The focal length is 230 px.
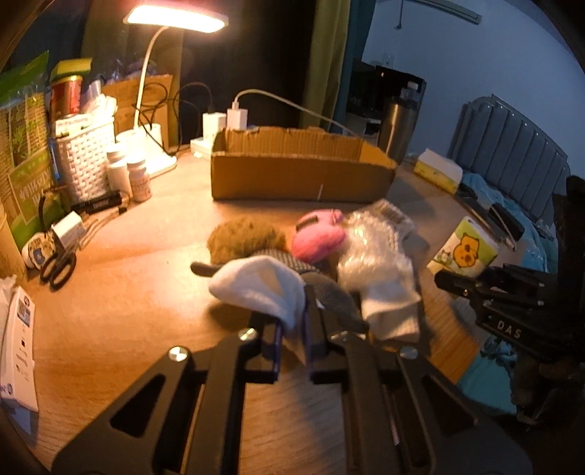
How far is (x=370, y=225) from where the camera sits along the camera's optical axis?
211 millimetres

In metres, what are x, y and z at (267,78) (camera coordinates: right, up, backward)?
(-0.107, 0.713, -0.826)

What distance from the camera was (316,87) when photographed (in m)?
0.850

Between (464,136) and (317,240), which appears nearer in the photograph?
(317,240)

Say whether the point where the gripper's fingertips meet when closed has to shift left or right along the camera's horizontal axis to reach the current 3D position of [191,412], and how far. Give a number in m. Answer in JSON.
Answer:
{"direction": "left", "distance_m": 0.032}

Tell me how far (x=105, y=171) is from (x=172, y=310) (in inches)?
10.22

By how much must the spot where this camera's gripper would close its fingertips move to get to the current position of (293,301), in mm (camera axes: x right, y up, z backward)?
(1, 5, 31)

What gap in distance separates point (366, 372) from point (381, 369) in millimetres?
11

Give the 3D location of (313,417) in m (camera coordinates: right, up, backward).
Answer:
(0.015, -0.121, -0.113)

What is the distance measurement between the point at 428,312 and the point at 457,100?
2219 millimetres

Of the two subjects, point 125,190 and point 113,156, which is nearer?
point 113,156

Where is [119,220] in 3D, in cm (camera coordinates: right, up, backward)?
(-22.0, 2.0, -22.6)

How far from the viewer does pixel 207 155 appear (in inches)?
15.05

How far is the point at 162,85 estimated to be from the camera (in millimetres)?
287

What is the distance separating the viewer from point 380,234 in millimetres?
204

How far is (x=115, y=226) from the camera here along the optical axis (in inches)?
8.56

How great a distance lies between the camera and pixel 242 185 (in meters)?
0.267

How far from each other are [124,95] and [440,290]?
0.564 m

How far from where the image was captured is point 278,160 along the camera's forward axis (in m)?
0.248

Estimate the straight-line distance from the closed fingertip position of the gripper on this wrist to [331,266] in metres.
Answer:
0.084

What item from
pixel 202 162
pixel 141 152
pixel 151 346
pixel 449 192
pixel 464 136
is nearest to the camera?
pixel 151 346

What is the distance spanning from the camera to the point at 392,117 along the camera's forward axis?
1.406ft

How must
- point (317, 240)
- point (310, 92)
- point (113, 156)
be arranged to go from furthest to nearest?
point (310, 92), point (113, 156), point (317, 240)

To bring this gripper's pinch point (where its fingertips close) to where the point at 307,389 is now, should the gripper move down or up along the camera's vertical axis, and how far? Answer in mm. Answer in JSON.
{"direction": "down", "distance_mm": 71}

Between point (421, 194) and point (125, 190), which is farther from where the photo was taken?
point (421, 194)

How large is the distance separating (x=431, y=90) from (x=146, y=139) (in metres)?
2.207

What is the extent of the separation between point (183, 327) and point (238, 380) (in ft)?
0.389
